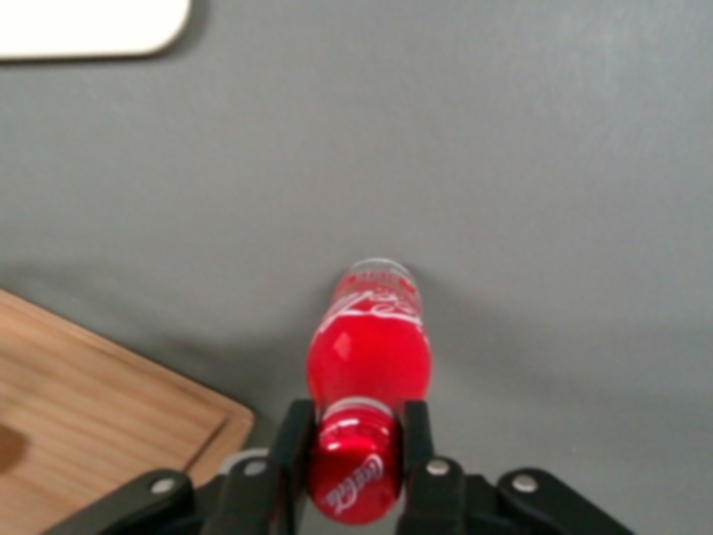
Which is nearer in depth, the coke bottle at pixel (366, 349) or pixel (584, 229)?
the coke bottle at pixel (366, 349)
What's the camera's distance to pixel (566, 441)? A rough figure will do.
roughly 0.35 m
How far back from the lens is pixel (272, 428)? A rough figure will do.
roughly 0.36 m
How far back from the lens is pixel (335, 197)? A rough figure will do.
roughly 0.33 m
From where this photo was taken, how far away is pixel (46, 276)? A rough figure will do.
roughly 0.35 m
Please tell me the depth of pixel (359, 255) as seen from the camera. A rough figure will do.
roughly 0.33 m
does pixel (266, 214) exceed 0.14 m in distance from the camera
yes
